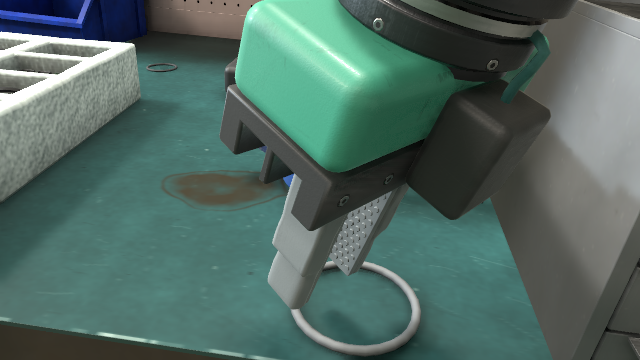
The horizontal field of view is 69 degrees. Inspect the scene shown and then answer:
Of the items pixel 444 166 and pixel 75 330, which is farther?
pixel 75 330

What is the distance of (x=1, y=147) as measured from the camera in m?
0.318

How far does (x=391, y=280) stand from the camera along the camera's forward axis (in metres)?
0.281

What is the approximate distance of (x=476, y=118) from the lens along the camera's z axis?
12.8 centimetres

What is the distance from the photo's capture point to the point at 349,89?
106mm

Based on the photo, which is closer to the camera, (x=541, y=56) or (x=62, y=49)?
(x=541, y=56)

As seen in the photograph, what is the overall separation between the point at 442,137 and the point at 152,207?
0.254m

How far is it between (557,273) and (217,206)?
0.494 metres

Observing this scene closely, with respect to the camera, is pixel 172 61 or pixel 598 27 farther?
pixel 172 61

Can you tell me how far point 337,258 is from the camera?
0.237 metres

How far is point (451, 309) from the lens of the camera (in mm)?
264

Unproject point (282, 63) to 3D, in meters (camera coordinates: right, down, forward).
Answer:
(-0.009, -0.029, 0.117)

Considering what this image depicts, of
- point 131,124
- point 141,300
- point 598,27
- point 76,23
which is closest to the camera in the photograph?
point 141,300

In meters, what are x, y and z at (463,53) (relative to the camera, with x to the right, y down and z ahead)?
(0.037, -0.032, 0.120)

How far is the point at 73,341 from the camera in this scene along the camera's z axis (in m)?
0.237

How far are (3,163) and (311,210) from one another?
11.41 inches

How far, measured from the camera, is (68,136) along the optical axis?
0.394 meters

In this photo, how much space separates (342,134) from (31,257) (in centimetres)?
25.0

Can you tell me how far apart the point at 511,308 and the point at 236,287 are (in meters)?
0.158

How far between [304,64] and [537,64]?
0.064 metres

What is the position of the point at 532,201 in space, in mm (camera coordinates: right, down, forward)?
(337, 34, 743)

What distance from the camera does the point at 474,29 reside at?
0.384 feet

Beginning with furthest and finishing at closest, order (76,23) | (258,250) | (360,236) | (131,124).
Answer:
(76,23) > (131,124) > (258,250) > (360,236)
